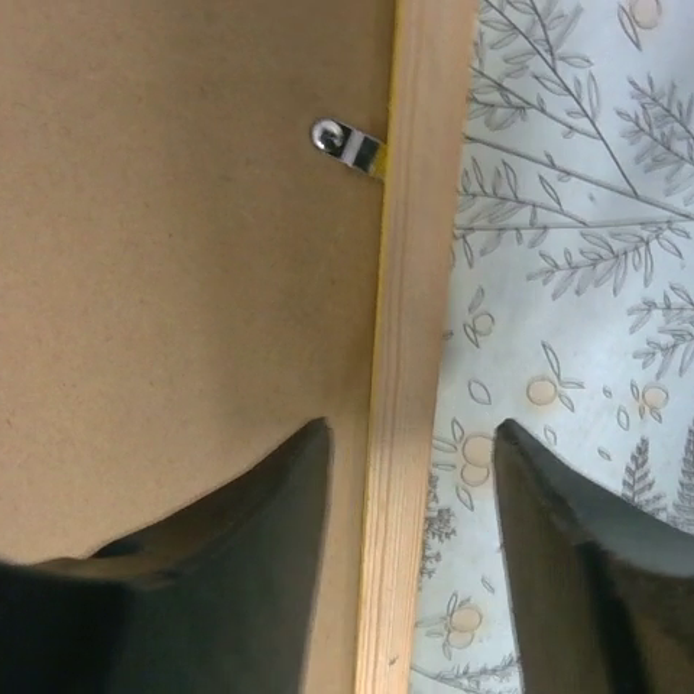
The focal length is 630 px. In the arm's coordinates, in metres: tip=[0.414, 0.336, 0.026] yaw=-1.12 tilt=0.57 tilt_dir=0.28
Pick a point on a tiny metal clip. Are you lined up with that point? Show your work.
Tiny metal clip: pixel (350, 145)
Spot straight below the gripper: (406, 413)
Gap right in the picture ≈ -0.012 m
Gap up in the picture ≈ 0.065 m
Picture right, in the arm's axes = (cos(yaw), sin(yaw)) = (cos(-1.12), sin(-1.12)) = (0.436, -0.900)
Picture up, in the arm's axes = (-sin(yaw), cos(yaw)) = (0.900, 0.436)
Move = gap right × picture right + gap up × picture up = -0.012 × (0.436, -0.900) + 0.065 × (0.900, 0.436) = (0.053, 0.039) m
New position = tip + move = (0.414, 0.336) + (0.053, 0.039) = (0.467, 0.375) m
Distance to move = √(0.053² + 0.039²) = 0.066 m
Lined up (within 0.02 m)? 0.066 ≥ 0.02, so no
